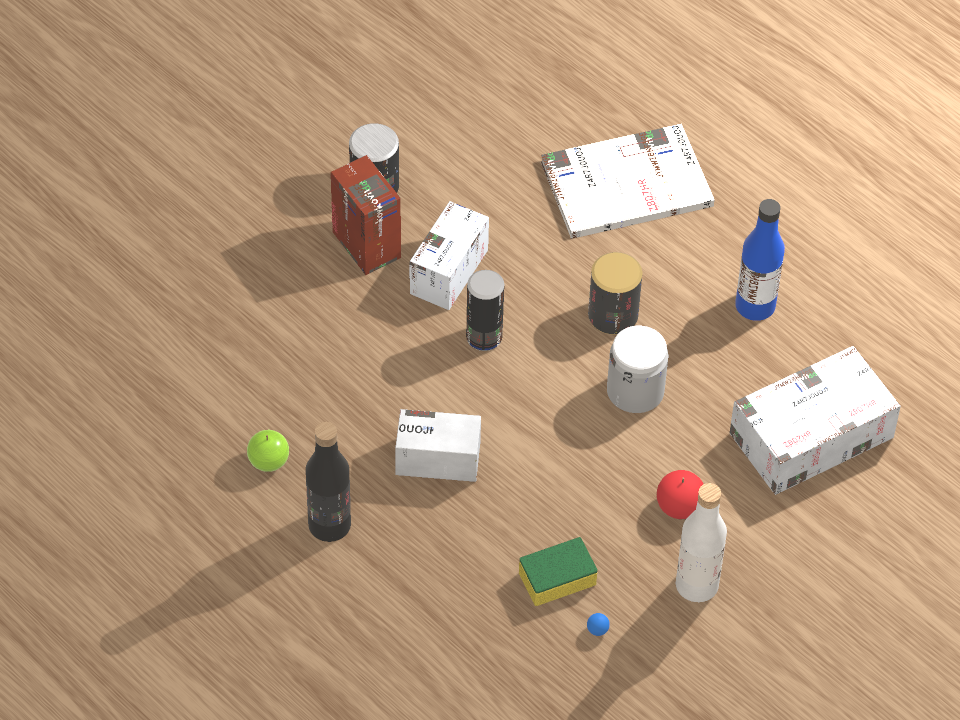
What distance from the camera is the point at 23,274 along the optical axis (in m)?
4.655

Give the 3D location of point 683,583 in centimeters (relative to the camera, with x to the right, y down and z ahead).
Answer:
(28.0, 30.8, 432.3)

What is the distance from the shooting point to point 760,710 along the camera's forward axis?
4.246m

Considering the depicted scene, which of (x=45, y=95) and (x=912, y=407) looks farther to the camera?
(x=45, y=95)

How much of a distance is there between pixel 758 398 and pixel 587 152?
0.553m

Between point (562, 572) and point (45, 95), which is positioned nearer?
point (562, 572)

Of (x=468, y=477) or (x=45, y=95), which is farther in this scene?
(x=45, y=95)

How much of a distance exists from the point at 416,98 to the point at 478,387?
554 millimetres

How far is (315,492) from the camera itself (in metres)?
4.298

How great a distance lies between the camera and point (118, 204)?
473.4 centimetres

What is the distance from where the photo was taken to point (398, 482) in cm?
445.1

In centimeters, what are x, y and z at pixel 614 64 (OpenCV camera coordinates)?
(21.0, -46.2, 491.3)

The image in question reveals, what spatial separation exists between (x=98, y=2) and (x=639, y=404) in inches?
45.02

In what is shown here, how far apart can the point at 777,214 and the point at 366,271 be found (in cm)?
62.8

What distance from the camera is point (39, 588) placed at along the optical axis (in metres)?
4.339

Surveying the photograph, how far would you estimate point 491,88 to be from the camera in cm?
488.0

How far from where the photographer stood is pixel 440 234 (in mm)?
4609
